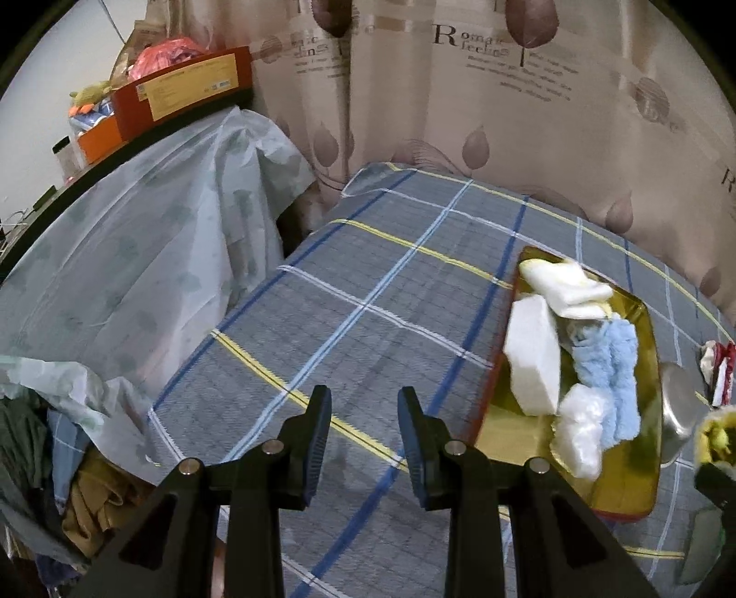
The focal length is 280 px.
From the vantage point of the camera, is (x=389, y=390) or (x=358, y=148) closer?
(x=389, y=390)

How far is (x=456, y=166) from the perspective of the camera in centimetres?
45.6

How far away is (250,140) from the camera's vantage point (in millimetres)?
556

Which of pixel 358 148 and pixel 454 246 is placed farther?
pixel 358 148

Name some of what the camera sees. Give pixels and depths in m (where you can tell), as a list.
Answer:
- cream sock [568, 285]: 0.174 m
- white block [534, 359]: 0.156 m
- blue cloth [612, 368]
- patterned curtain [506, 115]: 0.323 m
- pale plastic sheet [138, 258]: 0.459 m
- steel bowl [679, 410]

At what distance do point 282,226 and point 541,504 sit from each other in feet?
2.997

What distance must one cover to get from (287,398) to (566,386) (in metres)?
0.244

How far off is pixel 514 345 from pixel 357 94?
1.431 feet

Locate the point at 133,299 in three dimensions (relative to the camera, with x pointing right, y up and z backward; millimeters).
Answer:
(-516, 38, -480)

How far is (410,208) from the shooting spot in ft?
1.255

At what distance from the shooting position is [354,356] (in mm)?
238

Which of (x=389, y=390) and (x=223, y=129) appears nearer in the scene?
(x=389, y=390)

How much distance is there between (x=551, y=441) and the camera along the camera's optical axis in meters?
0.169

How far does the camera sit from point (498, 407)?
0.650 feet

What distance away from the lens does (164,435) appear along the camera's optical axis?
0.191 m

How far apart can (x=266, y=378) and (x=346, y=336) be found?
0.080 m

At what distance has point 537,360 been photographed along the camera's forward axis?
15.7 centimetres

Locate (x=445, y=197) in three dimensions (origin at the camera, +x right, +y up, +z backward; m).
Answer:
(0.130, 0.187, -0.401)
